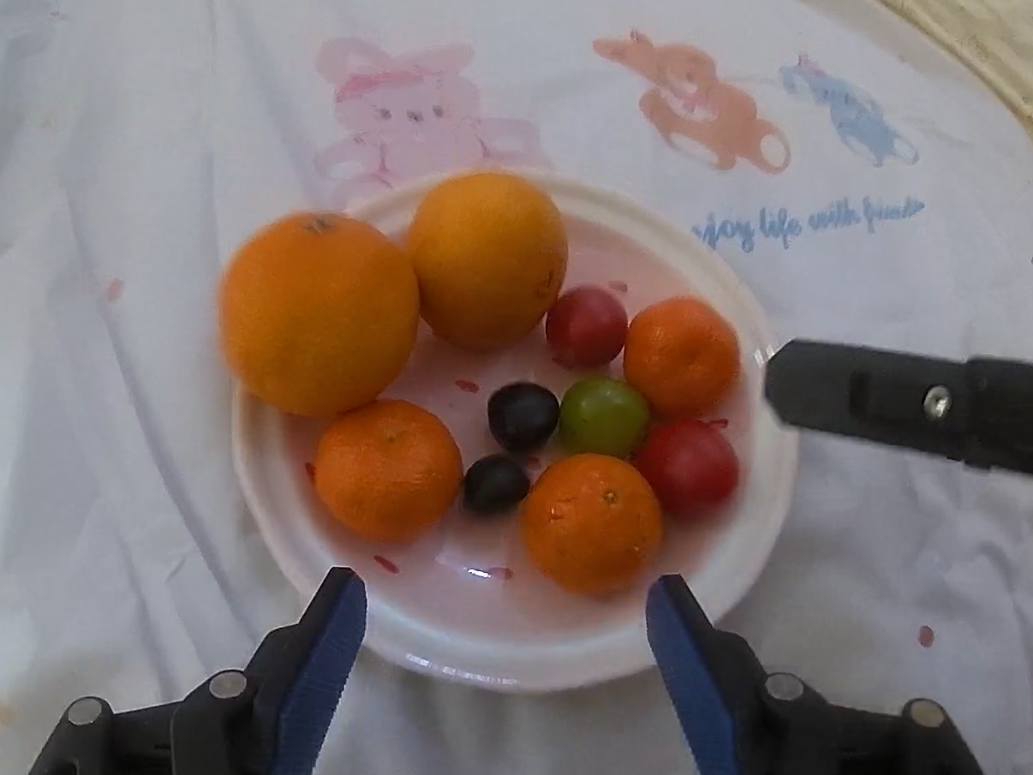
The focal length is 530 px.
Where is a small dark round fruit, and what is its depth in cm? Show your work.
Pixel: (522, 413)
Edge pixels: (523, 382), (523, 453)
Size in the image = 453 - 382 = 71 px
Physical size ~ 2.4 cm
Depth = focal length * physical size / size in the image = 530 * 2.4 / 71 = 17.9 cm
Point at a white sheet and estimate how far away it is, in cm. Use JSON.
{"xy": [84, 223], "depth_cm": 17.4}
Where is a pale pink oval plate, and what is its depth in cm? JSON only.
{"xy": [460, 606], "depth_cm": 16.0}
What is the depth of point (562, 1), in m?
0.28
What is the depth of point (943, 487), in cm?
19.4
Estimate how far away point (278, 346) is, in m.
0.13
